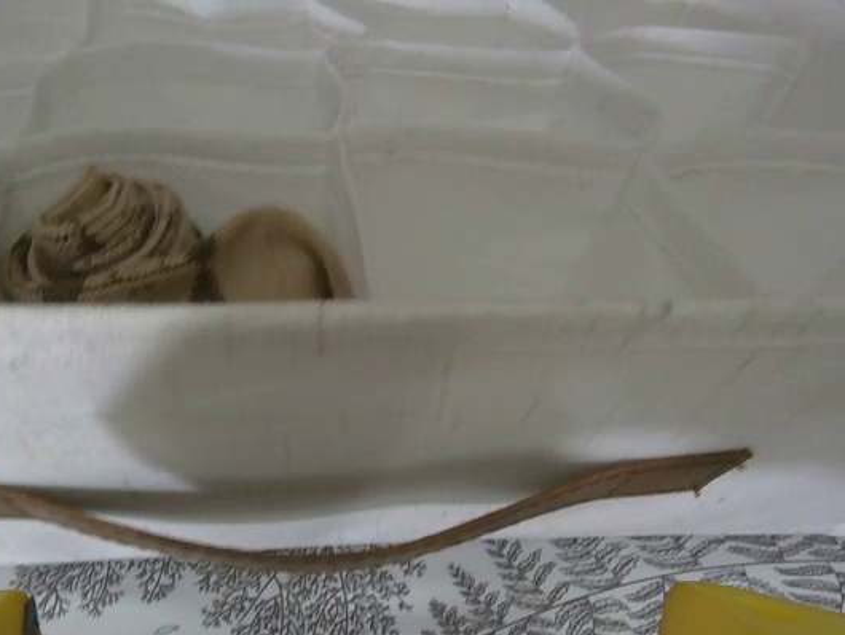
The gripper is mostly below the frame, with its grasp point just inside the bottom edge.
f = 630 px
What advance is still needed to bring the fingertips level with the white fabric divider seen at x=180, y=86? Roughly is fine.
Roughly 13 centimetres.
Figure out the distance from the fingertips to the thin brown strap handle seen at x=691, y=471. Roughly is fine.
About 8 centimetres from the thin brown strap handle seen at x=691, y=471.
Is the white fabric divider seen at x=180, y=86 higher or lower than the gripper's aim point in the wrist camera, and by what distance? Roughly is fine.
About 7 centimetres up.
Which direction, left or right, aligns the end effector with the white fabric divider seen at x=180, y=86?
Hmm, left.
